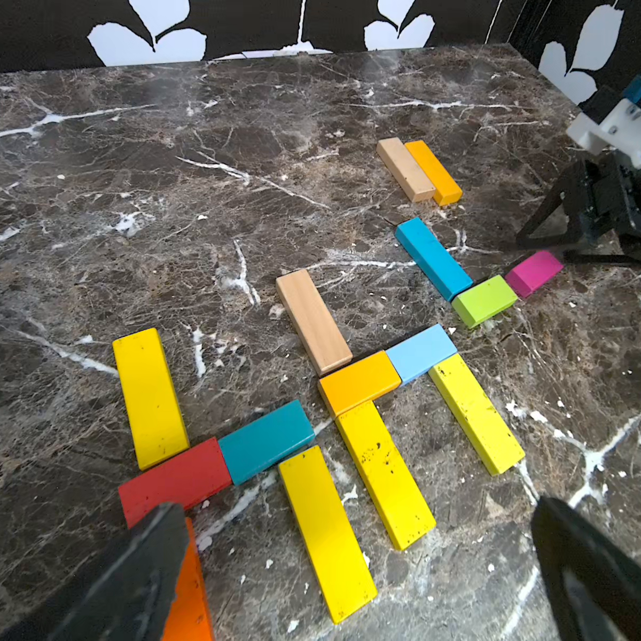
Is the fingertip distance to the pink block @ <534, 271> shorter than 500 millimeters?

Yep

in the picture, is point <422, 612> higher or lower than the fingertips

Lower

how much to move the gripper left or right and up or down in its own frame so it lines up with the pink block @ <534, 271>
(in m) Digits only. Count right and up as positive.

[0.19, -0.04]

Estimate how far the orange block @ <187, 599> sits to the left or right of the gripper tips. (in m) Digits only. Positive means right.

-0.09

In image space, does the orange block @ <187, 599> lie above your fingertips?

Nope

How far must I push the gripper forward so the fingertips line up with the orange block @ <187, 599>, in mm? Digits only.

48

